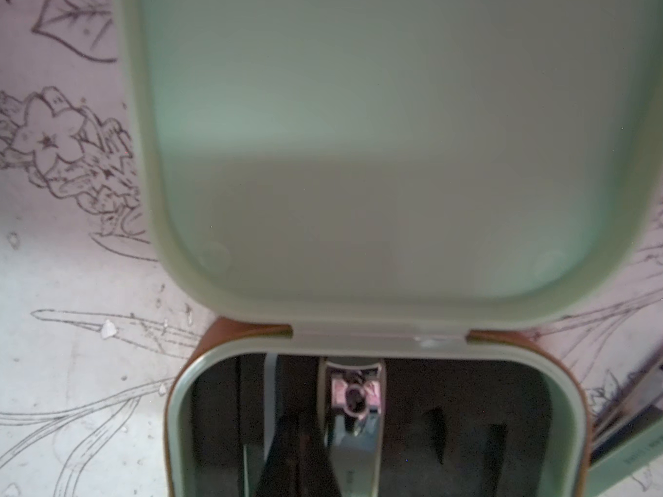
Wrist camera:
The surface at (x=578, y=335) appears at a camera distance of 10.7 cm.
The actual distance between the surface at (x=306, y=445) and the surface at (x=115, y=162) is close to 8.7 cm.
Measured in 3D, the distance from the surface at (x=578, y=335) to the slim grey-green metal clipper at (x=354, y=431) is 7.3 cm.
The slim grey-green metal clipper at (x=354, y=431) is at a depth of 8.5 cm.
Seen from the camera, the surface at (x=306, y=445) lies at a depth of 7.9 cm.
